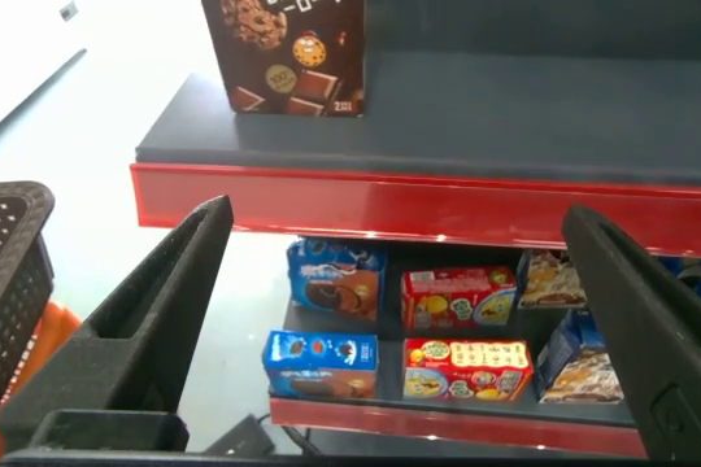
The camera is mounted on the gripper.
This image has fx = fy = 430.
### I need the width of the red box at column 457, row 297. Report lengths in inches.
roughly 3.5 inches

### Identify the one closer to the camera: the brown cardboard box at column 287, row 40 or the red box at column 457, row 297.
the brown cardboard box

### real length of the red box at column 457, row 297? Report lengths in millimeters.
Probably 150 millimeters.

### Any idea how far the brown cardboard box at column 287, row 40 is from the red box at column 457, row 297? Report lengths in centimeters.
About 41.6 centimeters.

